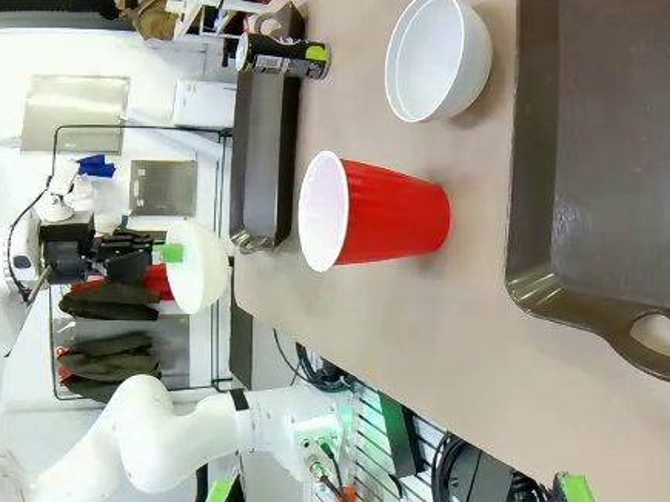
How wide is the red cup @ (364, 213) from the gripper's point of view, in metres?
about 0.079 metres
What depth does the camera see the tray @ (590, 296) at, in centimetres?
about 33.7 centimetres
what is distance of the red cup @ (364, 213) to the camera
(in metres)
about 0.413 metres
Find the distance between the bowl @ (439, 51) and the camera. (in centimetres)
about 45.4 centimetres
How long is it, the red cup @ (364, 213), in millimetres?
about 128 millimetres
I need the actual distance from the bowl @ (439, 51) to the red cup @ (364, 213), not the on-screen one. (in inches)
about 7.0 inches
